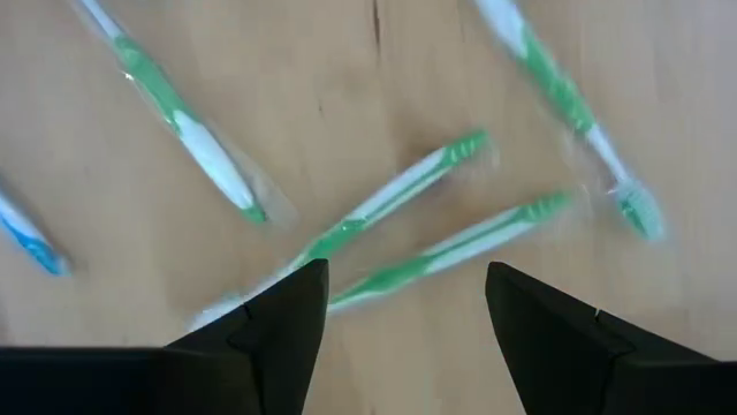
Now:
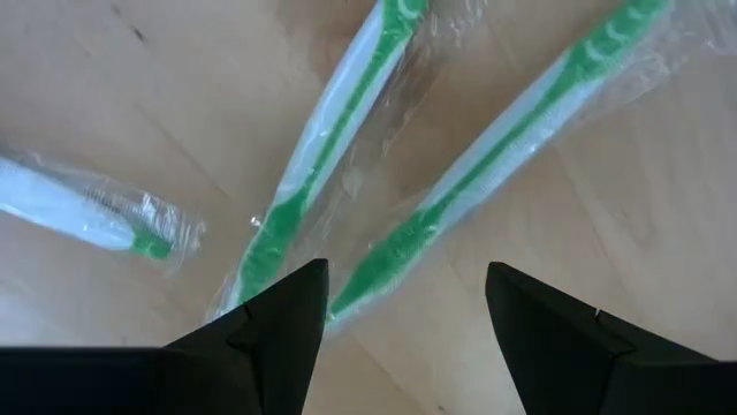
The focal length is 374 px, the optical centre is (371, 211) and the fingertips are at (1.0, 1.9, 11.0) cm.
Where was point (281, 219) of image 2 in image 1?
[349, 227]
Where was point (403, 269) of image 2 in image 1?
[399, 285]
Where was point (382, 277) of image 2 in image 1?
[380, 285]
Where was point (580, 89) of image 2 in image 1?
[522, 224]
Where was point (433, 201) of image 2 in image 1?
[433, 252]
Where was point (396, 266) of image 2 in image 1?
[394, 282]
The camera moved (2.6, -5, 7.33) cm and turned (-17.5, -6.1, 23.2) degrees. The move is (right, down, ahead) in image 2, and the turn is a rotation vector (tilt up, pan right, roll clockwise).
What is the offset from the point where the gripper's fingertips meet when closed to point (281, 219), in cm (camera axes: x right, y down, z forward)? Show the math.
Same point in image 1: (349, 227)
Lens distortion: small
Without the rotation = (349, 227) rotated by (17.5, 6.1, -23.2) degrees = (373, 113)
Disparity in y = 113 - 219 = -106 px
Pixels from centre = 113 - 211 = -98 px
Depth = (focal length * move down - pixels from centre * move ahead) / disparity = (374 * (-5) - (-98) * 7.33) / (-106) = (-1870 - (-718.34)) / (-106) = -1151.66 / (-106) = 10.9 cm
Right of the camera = (x - centre x) * depth / focal length = (281 - 371) * 10.9 / 374 = -2.6 cm
Down from the camera = (y - centre y) * depth / focal length = (219 - 211) * 10.9 / 374 = 0.2 cm
From the fingertips = (right, down, depth) - fingertips = (-2.6, 0.2, 10.9) - (1.0, 1.9, 11.0) = (-3.6, -1.7, -0.1) cm
Between the fingers? maybe
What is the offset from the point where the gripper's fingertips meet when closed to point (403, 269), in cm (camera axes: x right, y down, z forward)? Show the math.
Same point in image 1: (399, 285)
Lens distortion: small
Without the rotation = (399, 285) rotated by (17.5, 6.1, -23.2) degrees = (443, 148)
Disparity in y = 148 - 269 = -121 px
Pixels from centre = 148 - 211 = -63 px
Depth = (focal length * move down - pixels from centre * move ahead) / disparity = (374 * (-5) - (-63) * 7.33) / (-121) = (-1870 - (-461.79)) / (-121) = -1408.21 / (-121) = 11.6 cm
Right of the camera = (x - centre x) * depth / focal length = (403 - 371) * 11.6 / 374 = 1.0 cm
Down from the camera = (y - centre y) * depth / focal length = (269 - 211) * 11.6 / 374 = 1.8 cm
From the fingertips = (right, down, depth) - fingertips = (1.0, 1.8, 11.6) - (1.0, 1.9, 11.0) = (0.0, -0.1, 0.6) cm
Between the fingers? maybe
